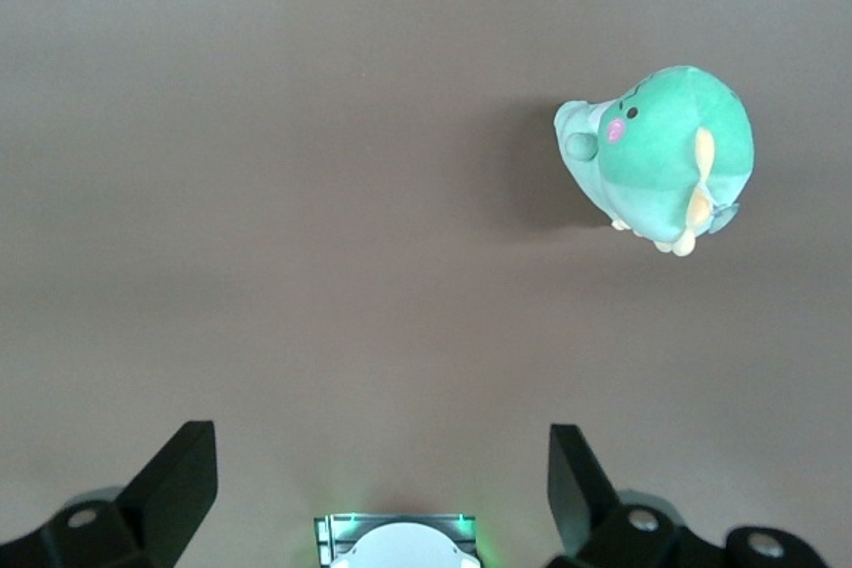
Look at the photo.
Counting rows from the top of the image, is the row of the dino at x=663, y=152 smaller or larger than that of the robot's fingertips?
Smaller

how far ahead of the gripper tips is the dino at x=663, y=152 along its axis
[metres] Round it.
0.22 metres

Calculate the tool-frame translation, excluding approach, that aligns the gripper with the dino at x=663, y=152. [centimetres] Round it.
Right: 17 centimetres / up: 9 centimetres

